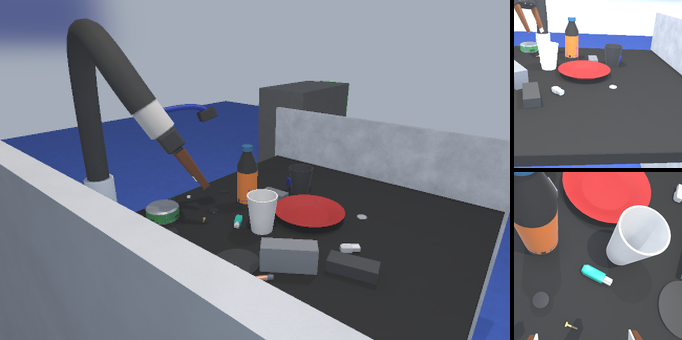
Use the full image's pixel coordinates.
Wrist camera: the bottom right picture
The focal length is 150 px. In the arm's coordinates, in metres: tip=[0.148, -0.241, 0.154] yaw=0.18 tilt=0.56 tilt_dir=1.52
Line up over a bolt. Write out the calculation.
Bolt: pixel (570, 325)
Where the gripper would land: (573, 325)
Gap right in the image ≈ -0.005 m
Gap up in the image ≈ 0.000 m
Image right, in the arm's axes = (cos(yaw), sin(yaw)) = (cos(0.18), sin(0.18)) = (0.984, 0.179)
Image up, in the arm's axes = (-sin(yaw), cos(yaw)) = (-0.179, 0.984)
Move = gap right · image right + gap up · image up = -0.005 · (0.984, 0.179) + 0.000 · (-0.179, 0.984) = (-0.005, -0.001) m
Target = tip + move = (0.148, -0.241) + (-0.005, -0.001) = (0.143, -0.242) m
Distance to move = √((-0.005)² + (-0.001)²) = 0.005 m
Lined up before the move (within 0.02 m)? 0.005 < 0.02, so yes
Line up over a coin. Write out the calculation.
Coin: pixel (540, 300)
Where the gripper would land: (573, 325)
Gap right in the image ≈ -0.052 m
Gap up in the image ≈ 0.039 m
Image right, in the arm's axes = (cos(yaw), sin(yaw)) = (cos(0.18), sin(0.18)) = (0.984, 0.179)
Image up, in the arm's axes = (-sin(yaw), cos(yaw)) = (-0.179, 0.984)
Move = gap right · image right + gap up · image up = -0.052 · (0.984, 0.179) + 0.039 · (-0.179, 0.984) = (-0.058, 0.029) m
Target = tip + move = (0.148, -0.241) + (-0.058, 0.029) = (0.090, -0.212) m
Distance to move = √((-0.058)² + 0.029²) = 0.065 m
Lined up before the move (within 0.02 m)? 0.065 ≥ 0.02, so no
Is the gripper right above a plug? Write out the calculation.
Plug: pixel (596, 275)
Where the gripper would land: (573, 325)
Gap right in the image ≈ 0.038 m
Gap up in the image ≈ 0.076 m
Image right, in the arm's axes = (cos(yaw), sin(yaw)) = (cos(0.18), sin(0.18)) = (0.984, 0.179)
Image up, in the arm's axes = (-sin(yaw), cos(yaw)) = (-0.179, 0.984)
Move = gap right · image right + gap up · image up = 0.038 · (0.984, 0.179) + 0.076 · (-0.179, 0.984) = (0.024, 0.082) m
Target = tip + move = (0.148, -0.241) + (0.024, 0.082) = (0.172, -0.159) m
Distance to move = √(0.024² + 0.082²) = 0.085 m
Lined up (within 0.02 m)? 0.085 ≥ 0.02, so no
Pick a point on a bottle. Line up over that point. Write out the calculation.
Bottle: pixel (532, 210)
Where the gripper would land: (573, 325)
Gap right in the image ≈ -0.049 m
Gap up in the image ≈ 0.116 m
Image right, in the arm's axes = (cos(yaw), sin(yaw)) = (cos(0.18), sin(0.18)) = (0.984, 0.179)
Image up, in the arm's axes = (-sin(yaw), cos(yaw)) = (-0.179, 0.984)
Move = gap right · image right + gap up · image up = -0.049 · (0.984, 0.179) + 0.116 · (-0.179, 0.984) = (-0.069, 0.105) m
Target = tip + move = (0.148, -0.241) + (-0.069, 0.105) = (0.079, -0.136) m
Distance to move = √((-0.069)² + 0.105²) = 0.126 m
Lined up before the move (within 0.02 m)? 0.126 ≥ 0.02, so no
